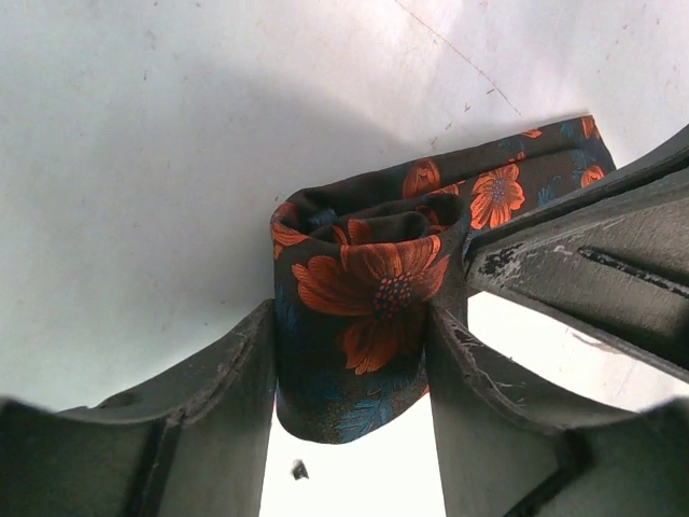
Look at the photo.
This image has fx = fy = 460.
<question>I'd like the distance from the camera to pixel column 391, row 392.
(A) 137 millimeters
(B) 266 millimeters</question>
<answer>A</answer>
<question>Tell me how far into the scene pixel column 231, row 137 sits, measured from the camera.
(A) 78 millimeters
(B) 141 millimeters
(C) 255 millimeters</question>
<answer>B</answer>
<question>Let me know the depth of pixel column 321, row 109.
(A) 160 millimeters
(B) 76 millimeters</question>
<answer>A</answer>
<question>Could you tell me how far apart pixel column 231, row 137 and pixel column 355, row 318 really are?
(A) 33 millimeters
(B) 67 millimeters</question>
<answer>B</answer>
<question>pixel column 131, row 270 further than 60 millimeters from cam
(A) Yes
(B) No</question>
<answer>A</answer>
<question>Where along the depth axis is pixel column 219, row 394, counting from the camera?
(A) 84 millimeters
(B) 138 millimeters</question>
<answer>A</answer>
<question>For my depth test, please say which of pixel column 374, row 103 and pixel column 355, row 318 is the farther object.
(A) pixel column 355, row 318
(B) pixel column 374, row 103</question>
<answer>B</answer>
